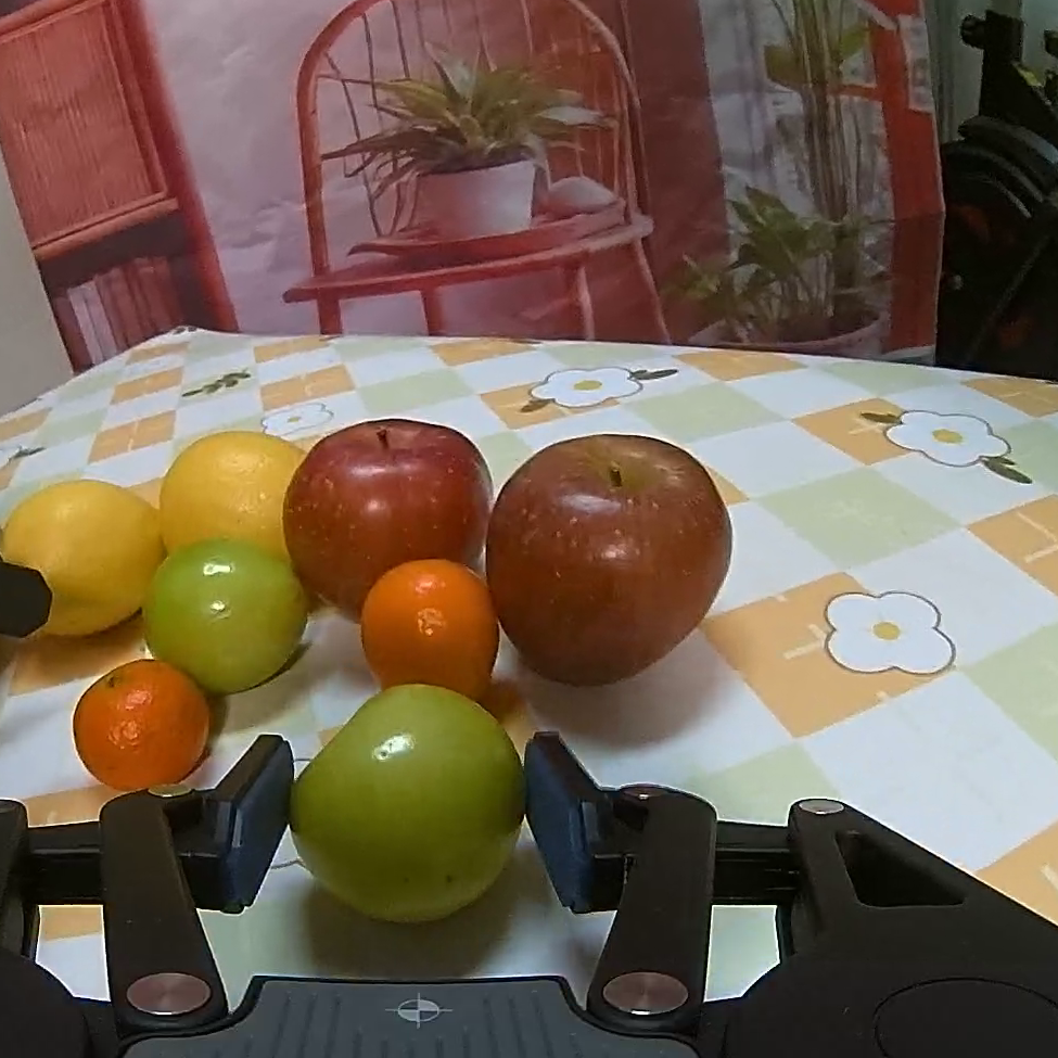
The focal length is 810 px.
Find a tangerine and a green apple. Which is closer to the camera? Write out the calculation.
Tangerine: at (431, 628), depth ≈ 19.7 cm
Green apple: at (406, 810), depth ≈ 12.3 cm
Comparison: 12.3 < 19.7
Closer to the camera: green apple
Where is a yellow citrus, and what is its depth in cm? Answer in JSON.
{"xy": [226, 486], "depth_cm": 26.3}
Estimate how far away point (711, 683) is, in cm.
20.3
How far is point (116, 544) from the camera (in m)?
0.268
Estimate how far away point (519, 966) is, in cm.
14.7
